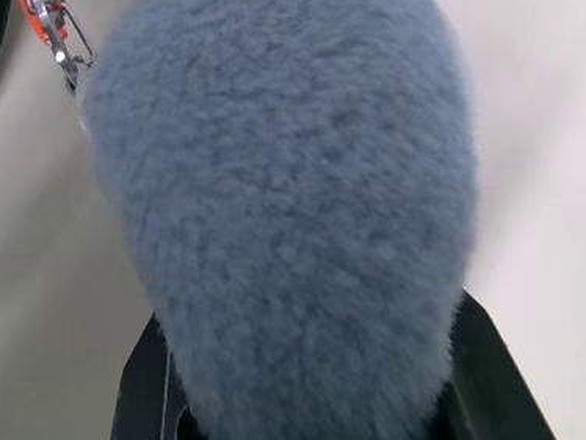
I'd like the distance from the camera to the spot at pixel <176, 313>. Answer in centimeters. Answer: 6.0
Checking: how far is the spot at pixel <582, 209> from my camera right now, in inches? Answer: 6.3
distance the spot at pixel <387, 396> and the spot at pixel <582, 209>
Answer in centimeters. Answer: 11.9
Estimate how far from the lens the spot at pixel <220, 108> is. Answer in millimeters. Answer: 59
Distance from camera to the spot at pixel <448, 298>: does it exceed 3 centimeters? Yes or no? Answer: Yes.
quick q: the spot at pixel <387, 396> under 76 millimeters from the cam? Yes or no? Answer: Yes.
